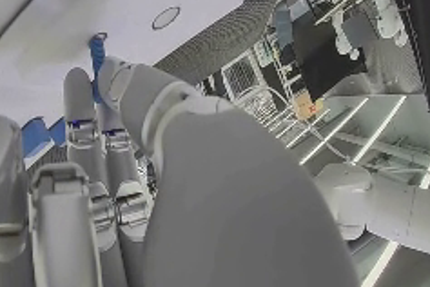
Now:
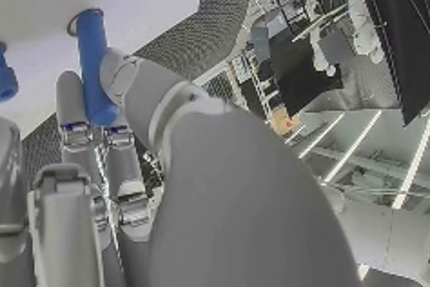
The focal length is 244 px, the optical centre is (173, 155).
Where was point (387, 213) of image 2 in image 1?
[409, 191]
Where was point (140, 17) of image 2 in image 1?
[195, 6]
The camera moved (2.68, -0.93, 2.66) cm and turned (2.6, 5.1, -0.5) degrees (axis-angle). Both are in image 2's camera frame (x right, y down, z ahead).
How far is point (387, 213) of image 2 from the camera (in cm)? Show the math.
Same point in image 1: (409, 191)
Lens distortion: too large to triangulate
Estimated depth ≈ 32.3 cm
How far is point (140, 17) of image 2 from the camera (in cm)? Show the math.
Same point in image 1: (195, 6)
Lens distortion: too large to triangulate
Estimated depth ≈ 17.2 cm
